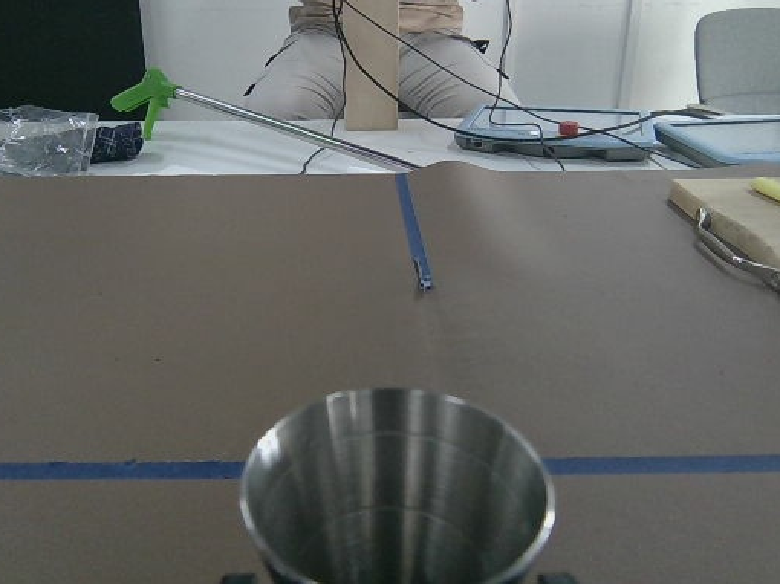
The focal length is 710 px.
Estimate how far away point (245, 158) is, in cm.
109.1
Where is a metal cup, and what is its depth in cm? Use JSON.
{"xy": [375, 486], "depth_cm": 16.4}
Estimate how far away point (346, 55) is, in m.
1.205
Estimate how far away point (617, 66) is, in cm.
256.3
